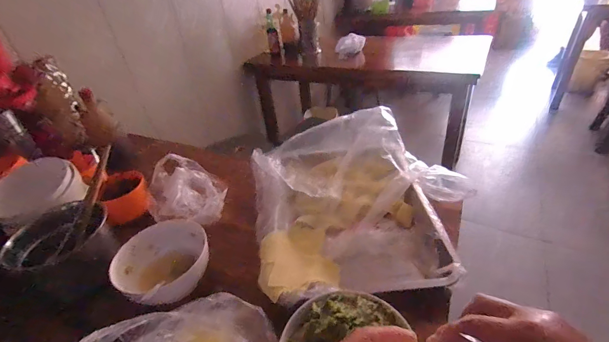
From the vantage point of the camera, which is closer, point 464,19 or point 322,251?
point 322,251

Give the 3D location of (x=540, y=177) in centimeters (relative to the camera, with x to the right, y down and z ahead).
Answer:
(97.2, 2.5, 126.3)

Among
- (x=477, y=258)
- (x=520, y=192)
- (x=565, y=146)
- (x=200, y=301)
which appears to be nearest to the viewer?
(x=200, y=301)

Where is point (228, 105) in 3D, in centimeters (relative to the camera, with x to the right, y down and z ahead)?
(-33.9, -29.5, 137.2)

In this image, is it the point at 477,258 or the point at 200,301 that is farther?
the point at 477,258

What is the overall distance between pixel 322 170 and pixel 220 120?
88.3 cm

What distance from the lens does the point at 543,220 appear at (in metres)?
1.150

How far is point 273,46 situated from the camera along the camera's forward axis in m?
1.395

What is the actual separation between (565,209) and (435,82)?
968 mm

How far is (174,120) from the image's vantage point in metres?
1.259

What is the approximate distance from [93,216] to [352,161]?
1.536 feet

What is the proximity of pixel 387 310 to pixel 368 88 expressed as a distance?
5.556ft

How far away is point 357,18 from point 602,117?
52.66 inches

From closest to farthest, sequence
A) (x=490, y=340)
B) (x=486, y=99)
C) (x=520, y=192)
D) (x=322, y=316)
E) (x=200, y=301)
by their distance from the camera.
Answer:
1. (x=490, y=340)
2. (x=322, y=316)
3. (x=200, y=301)
4. (x=520, y=192)
5. (x=486, y=99)

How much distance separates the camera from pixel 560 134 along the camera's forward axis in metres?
1.509

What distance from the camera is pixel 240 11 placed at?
134.2 cm

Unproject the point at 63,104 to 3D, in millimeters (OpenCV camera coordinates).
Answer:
(-567, -156, 718)

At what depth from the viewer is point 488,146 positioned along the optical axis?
1.555 meters

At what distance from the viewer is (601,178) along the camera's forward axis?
47.73 inches

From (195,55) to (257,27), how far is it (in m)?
0.424

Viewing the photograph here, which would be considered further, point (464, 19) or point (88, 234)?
point (464, 19)

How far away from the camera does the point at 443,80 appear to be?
1.805 metres

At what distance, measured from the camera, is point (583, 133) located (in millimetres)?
1481
